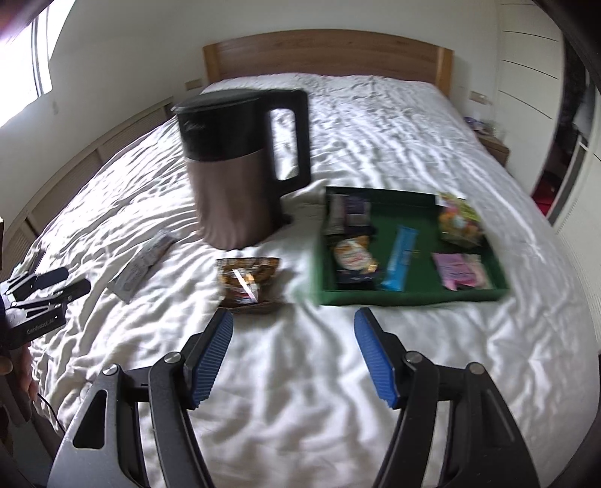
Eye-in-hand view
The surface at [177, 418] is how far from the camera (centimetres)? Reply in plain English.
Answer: The distance between the lens and the surface at [177, 418] is 4.7 cm.
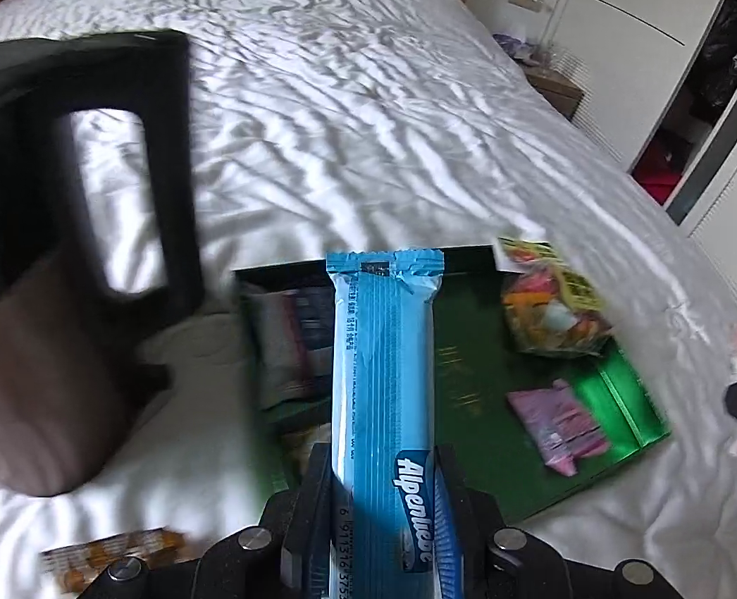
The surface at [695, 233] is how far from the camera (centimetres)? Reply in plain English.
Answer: The distance between the lens and the surface at [695, 233] is 110.2 cm.
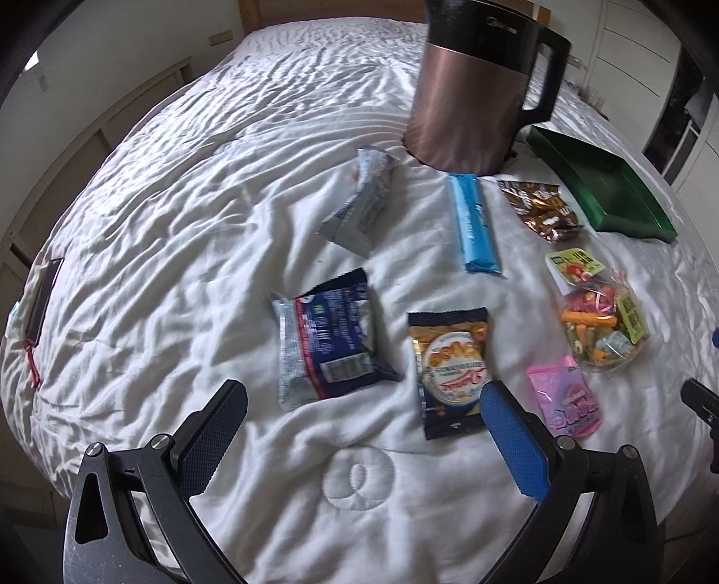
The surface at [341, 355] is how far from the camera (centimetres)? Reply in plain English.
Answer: The distance between the lens and the surface at [341, 355] is 17.0 cm.
